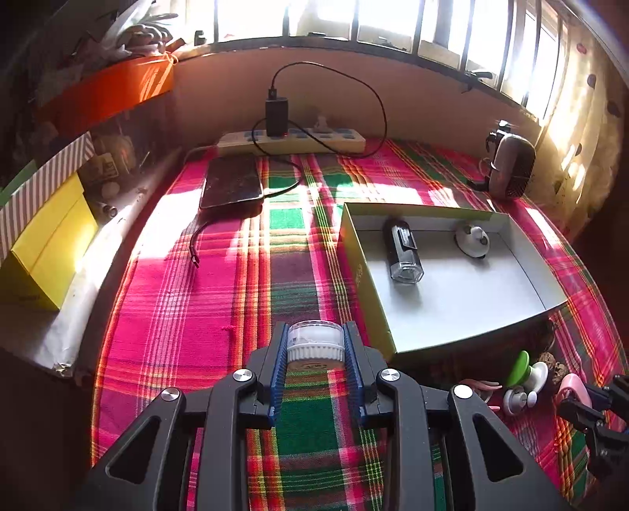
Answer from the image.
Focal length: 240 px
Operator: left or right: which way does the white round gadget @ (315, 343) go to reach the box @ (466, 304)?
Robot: right
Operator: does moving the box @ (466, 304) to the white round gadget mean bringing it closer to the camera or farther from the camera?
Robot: closer
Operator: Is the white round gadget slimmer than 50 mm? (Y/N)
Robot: Y
